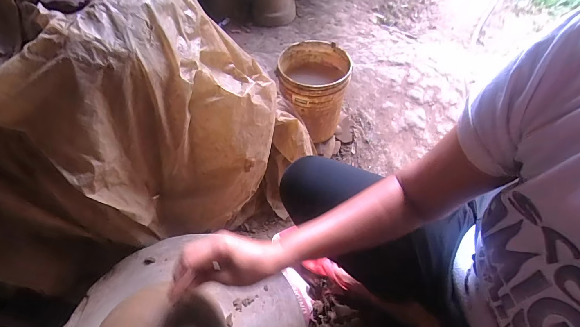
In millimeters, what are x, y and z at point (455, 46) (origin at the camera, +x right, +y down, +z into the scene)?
(658, -465, 1145)

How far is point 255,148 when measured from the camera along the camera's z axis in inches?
21.16

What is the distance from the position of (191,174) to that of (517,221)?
450mm

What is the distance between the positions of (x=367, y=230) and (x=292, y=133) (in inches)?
12.73

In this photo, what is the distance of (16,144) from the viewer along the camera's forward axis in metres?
0.342

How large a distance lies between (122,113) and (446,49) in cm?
117.9

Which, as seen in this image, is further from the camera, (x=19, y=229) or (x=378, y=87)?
(x=378, y=87)

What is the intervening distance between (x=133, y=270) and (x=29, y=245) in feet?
0.501

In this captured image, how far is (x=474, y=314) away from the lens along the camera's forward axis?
35.4 cm

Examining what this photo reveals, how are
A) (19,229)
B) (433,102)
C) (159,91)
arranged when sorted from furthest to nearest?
(433,102) > (19,229) > (159,91)

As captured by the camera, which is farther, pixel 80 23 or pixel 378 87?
pixel 378 87

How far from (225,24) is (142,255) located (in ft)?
2.995

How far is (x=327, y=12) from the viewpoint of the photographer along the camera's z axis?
3.958 ft

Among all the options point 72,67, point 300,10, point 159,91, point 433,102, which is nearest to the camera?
point 72,67

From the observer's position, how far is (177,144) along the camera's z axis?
438 millimetres

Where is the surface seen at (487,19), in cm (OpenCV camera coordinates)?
(84.6, -61.7, 123.6)

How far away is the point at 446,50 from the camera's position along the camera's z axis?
111.5 centimetres

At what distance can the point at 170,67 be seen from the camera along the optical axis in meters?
0.378

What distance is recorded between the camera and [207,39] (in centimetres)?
45.7

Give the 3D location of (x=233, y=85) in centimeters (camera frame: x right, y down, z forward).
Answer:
(-10.1, -13.8, 51.5)

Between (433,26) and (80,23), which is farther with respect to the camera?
(433,26)

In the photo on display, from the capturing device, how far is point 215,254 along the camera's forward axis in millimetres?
310

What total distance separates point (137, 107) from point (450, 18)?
1.386m
